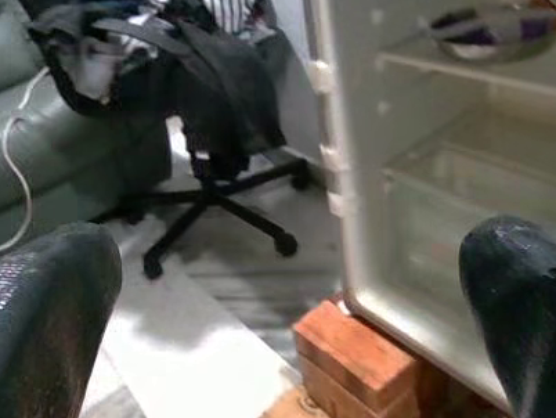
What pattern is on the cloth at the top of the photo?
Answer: black and white stripes
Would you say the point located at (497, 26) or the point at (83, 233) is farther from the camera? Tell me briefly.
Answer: The point located at (497, 26) is the farther one.
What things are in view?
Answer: office chair, clothes, sofa, cable, open fridge, reddish-brown blocks, tiled floor, gripper fingers
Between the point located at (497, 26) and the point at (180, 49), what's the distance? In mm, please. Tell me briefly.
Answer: I'd say 645 mm.
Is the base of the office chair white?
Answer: No, the chair's base is black.
